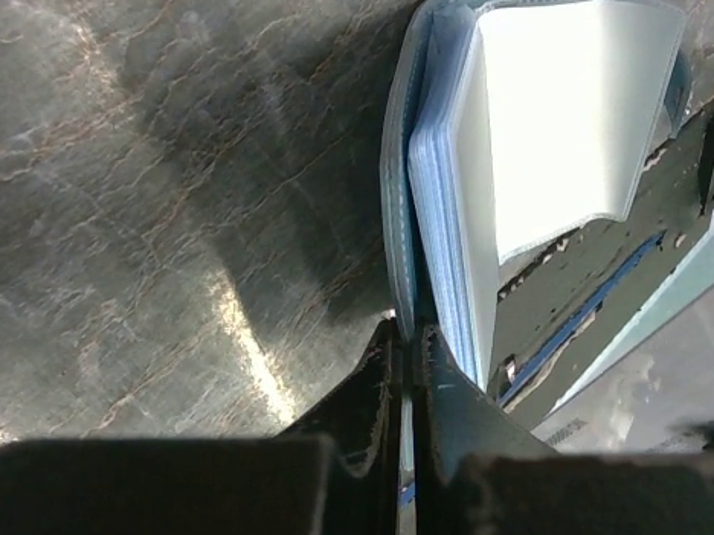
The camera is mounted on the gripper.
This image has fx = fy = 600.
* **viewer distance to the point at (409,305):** 0.127 m
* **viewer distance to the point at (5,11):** 0.098 m
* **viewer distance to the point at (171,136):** 0.124 m
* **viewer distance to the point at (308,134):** 0.146 m
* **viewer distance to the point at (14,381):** 0.125 m
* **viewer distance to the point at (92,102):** 0.112 m
